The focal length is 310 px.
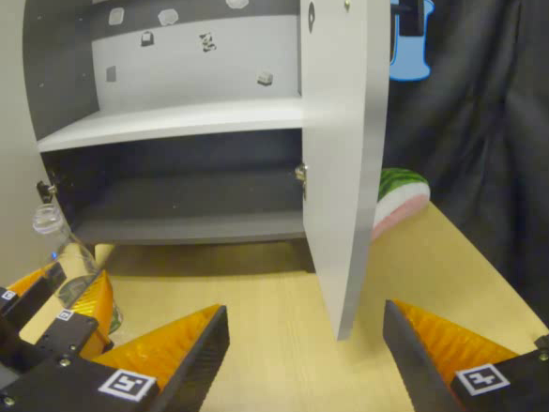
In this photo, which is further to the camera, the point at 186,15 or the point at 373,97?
the point at 186,15

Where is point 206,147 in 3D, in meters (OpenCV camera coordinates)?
(-0.162, -0.154, 0.687)

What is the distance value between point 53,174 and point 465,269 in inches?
32.84

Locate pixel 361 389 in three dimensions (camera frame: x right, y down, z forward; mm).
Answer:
(116, 305, 342)

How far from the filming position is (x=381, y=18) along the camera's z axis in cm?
12.8

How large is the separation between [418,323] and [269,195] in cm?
50.4

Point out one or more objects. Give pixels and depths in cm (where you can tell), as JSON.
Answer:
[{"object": "wooden tabletop", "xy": [282, 367], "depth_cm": 39.4}, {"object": "bottle", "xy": [61, 253]}]

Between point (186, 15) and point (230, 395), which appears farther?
point (186, 15)

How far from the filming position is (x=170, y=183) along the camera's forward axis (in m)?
0.67

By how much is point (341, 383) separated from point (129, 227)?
0.47 m

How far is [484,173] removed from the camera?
0.84 metres

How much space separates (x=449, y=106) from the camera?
71.5 cm

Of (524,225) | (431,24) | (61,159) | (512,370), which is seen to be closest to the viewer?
(512,370)

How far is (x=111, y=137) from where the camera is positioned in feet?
1.30

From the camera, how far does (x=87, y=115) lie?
0.57 m

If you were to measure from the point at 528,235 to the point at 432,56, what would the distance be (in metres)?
0.73

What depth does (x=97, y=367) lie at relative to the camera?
7.4 centimetres

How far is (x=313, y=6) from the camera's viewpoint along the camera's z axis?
248mm
